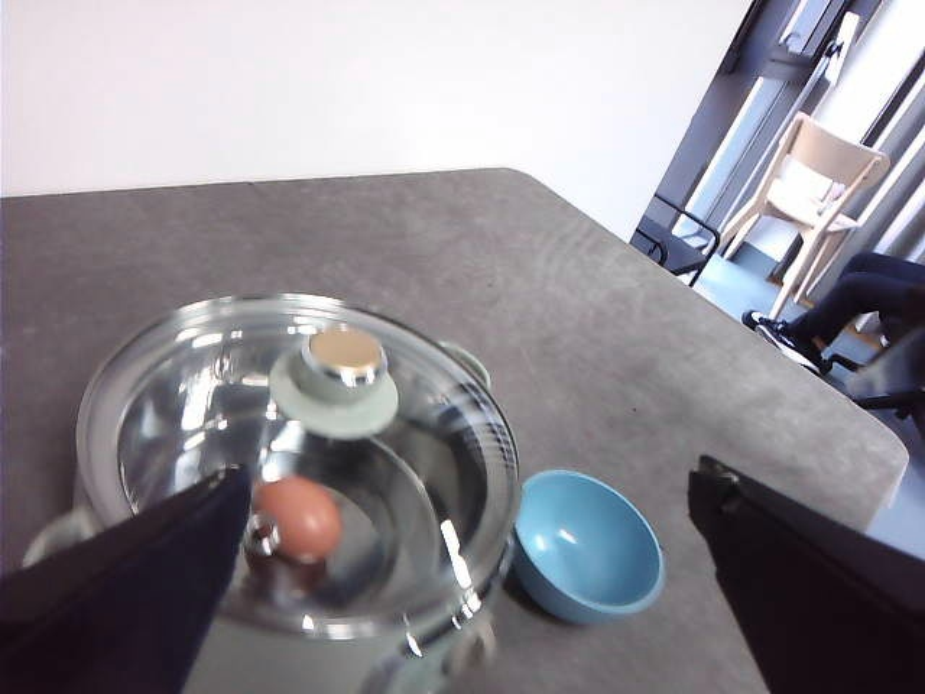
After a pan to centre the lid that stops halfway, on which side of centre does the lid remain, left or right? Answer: left
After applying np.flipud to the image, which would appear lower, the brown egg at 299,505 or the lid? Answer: the lid
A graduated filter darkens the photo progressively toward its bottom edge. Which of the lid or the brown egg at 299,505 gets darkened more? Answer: the brown egg
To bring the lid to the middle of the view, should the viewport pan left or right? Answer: left
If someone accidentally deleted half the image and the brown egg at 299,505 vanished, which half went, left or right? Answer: left
